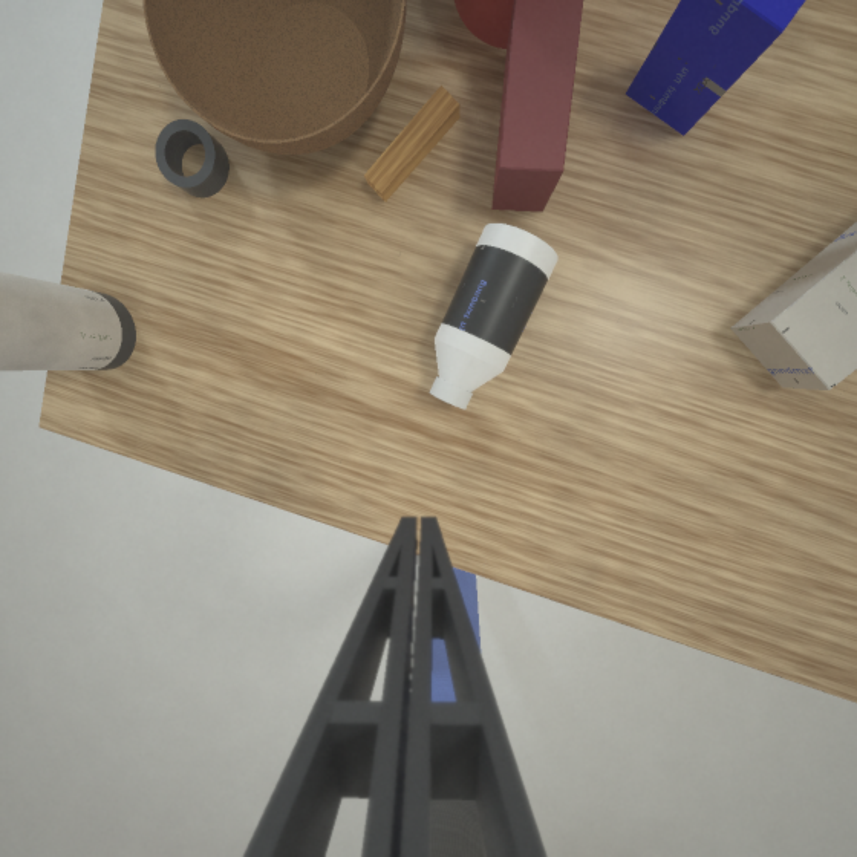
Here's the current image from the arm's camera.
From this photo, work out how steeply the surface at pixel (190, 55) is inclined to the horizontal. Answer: 64°
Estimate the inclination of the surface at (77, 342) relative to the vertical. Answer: 0°
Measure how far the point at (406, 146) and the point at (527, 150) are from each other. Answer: 0.098 m
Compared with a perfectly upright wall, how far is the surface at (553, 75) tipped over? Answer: 90°
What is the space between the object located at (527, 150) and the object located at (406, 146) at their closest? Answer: 0.030 m
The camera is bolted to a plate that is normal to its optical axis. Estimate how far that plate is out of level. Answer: 10°
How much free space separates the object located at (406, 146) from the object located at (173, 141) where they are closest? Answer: 0.113 m
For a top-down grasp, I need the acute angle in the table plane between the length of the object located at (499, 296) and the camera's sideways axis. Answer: 65°
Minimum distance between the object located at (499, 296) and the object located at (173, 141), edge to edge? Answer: 0.205 m
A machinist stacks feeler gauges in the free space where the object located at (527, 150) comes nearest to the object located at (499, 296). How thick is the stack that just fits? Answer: 0.023 m
